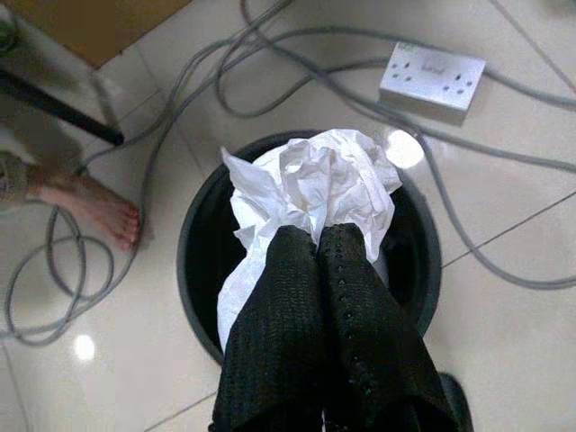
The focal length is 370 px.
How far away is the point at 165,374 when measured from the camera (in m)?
0.591

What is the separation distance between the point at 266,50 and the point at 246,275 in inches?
23.69

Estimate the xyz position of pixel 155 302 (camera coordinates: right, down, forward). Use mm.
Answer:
(-227, 153, 618)

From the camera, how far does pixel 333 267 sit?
0.070 metres

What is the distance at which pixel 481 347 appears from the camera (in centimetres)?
47.7

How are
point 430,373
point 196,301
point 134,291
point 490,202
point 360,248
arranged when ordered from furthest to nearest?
point 134,291 > point 490,202 > point 196,301 > point 360,248 > point 430,373

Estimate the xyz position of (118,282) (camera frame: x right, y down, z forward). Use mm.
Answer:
(-302, 123, 644)

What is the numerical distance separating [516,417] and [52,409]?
736 mm

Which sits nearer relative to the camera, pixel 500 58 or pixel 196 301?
pixel 196 301

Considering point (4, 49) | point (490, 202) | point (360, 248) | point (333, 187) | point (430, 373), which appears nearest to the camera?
point (430, 373)

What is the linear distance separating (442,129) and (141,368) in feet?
2.015

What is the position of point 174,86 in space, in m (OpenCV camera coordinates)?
(-0.213, -0.234, 0.676)

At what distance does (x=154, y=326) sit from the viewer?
611 mm

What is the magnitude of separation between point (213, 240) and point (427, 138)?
0.358m

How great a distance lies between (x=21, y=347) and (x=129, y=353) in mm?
242

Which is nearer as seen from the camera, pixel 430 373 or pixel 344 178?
pixel 430 373

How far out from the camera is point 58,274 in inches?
26.82

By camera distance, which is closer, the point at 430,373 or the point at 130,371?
the point at 430,373

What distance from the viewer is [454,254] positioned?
0.506 meters

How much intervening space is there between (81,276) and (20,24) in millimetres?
601

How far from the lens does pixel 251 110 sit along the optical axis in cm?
62.7

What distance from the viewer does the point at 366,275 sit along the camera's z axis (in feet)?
0.222

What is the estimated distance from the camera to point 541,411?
0.448m
